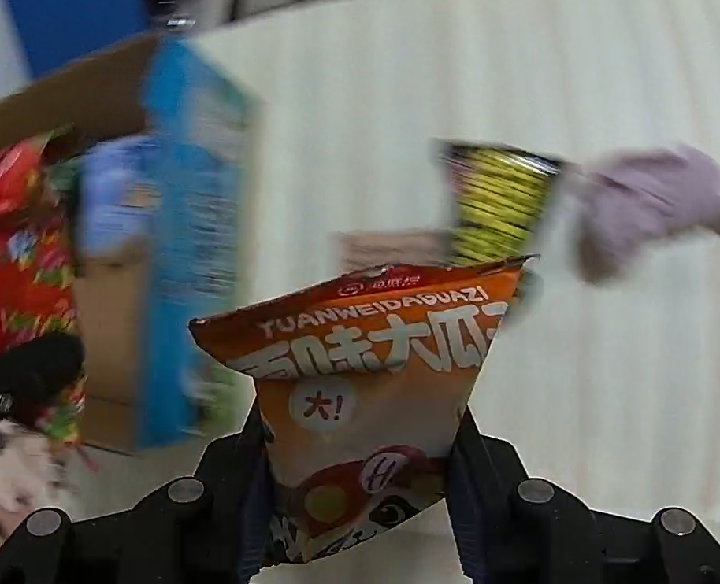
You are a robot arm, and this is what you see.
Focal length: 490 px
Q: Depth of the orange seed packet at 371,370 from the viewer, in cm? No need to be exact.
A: 9 centimeters.
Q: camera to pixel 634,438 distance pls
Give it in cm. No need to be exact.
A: 26 centimeters.
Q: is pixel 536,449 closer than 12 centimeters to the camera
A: Nope.
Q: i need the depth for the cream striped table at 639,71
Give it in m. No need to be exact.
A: 0.27 meters.
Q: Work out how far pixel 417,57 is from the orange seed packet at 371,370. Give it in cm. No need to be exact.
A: 30 centimeters.
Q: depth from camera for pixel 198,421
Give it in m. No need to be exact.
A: 0.28 meters.
